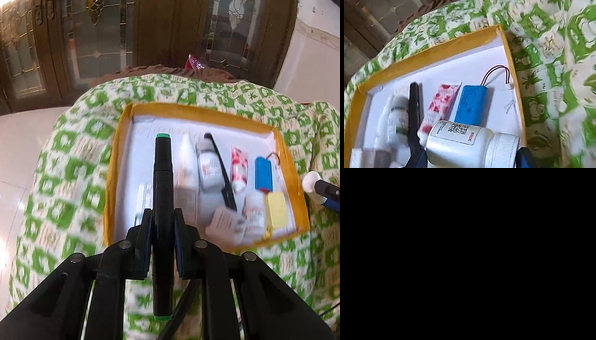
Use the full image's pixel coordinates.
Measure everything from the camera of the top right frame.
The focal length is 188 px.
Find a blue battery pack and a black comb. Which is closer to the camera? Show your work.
Blue battery pack: at (469, 104), depth ≈ 23.0 cm
Black comb: at (414, 112), depth ≈ 27.4 cm
Compare the depths: 23.0 < 27.4
Answer: blue battery pack
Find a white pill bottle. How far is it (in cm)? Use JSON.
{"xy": [470, 149], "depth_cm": 11.3}
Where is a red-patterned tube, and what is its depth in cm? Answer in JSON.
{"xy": [439, 105], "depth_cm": 25.8}
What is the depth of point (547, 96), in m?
0.205
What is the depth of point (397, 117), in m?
0.260
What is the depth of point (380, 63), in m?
0.364
